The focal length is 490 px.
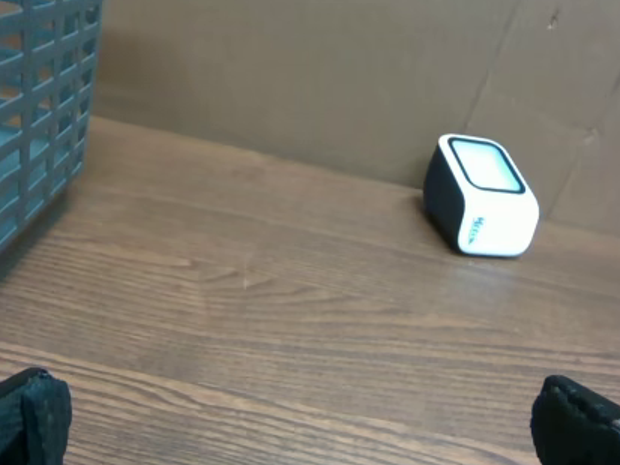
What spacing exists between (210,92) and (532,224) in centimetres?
39.8

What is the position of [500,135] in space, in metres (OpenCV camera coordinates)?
(0.232, -0.118, 0.599)

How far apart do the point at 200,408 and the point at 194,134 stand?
0.421 meters

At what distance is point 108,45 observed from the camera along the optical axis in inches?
22.72

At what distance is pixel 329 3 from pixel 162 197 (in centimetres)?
28.2

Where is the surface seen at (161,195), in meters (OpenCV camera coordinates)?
(-0.147, -0.036, 0.478)

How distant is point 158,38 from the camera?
0.569m

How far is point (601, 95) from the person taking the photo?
566 mm

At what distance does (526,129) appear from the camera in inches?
23.37

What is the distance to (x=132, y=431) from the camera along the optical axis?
26.3 cm

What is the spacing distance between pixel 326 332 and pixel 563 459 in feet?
0.924

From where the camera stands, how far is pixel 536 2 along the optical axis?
1.707ft

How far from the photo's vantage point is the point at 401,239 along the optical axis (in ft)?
1.670

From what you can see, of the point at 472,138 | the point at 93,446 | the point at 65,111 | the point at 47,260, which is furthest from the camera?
the point at 472,138

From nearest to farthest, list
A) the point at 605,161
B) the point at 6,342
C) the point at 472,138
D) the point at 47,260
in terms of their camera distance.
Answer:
1. the point at 6,342
2. the point at 47,260
3. the point at 472,138
4. the point at 605,161

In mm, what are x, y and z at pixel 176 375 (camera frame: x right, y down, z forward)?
(-83, 89, 301)

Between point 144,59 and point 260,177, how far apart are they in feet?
0.678

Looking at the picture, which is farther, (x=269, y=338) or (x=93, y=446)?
(x=269, y=338)

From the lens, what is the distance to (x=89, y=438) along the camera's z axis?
0.833ft

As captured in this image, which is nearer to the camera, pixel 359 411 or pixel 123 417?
pixel 123 417

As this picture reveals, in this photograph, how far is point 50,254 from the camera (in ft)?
1.214

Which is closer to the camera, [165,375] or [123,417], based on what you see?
[123,417]

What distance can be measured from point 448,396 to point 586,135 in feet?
1.370
